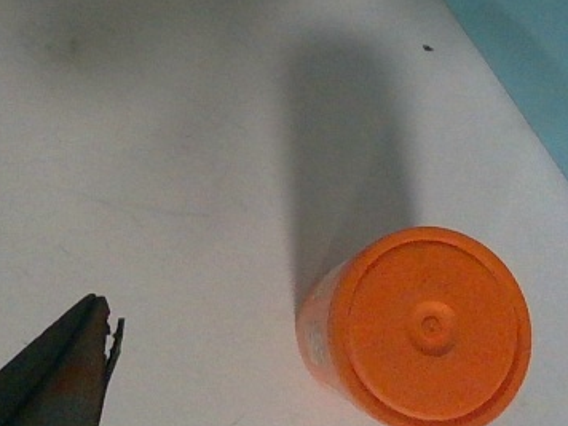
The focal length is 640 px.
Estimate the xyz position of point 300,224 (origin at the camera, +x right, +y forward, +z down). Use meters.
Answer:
(0.006, 0.219, 0.004)

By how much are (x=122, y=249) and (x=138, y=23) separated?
0.082m

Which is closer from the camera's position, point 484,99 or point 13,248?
point 13,248

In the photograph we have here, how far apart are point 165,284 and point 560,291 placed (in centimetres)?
13.9

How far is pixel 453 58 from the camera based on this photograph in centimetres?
23.9

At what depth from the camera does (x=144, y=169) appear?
0.216 meters

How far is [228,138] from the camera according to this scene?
0.725 feet

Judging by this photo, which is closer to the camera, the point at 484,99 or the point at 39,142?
the point at 39,142

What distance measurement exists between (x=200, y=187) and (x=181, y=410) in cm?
7.2

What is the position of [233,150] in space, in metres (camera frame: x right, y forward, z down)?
(-0.017, 0.220, -0.022)

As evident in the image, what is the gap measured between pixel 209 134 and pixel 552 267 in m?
0.132

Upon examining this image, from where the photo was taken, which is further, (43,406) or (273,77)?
(273,77)

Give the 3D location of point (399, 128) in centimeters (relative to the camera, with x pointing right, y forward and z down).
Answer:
(4.2, 23.0, -3.1)

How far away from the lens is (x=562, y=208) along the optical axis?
9.21 inches

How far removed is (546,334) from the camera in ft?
0.741

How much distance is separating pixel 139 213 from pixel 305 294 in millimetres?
62

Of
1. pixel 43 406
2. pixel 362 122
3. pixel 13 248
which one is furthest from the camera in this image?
pixel 362 122

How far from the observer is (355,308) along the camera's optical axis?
0.140 metres

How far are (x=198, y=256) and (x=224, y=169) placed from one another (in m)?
0.031

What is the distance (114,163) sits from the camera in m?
0.215

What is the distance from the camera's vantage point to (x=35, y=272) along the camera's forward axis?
0.678 ft

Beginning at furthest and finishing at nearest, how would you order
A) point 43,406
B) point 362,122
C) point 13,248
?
point 362,122 → point 13,248 → point 43,406

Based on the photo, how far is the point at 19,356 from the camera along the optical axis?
0.283 feet
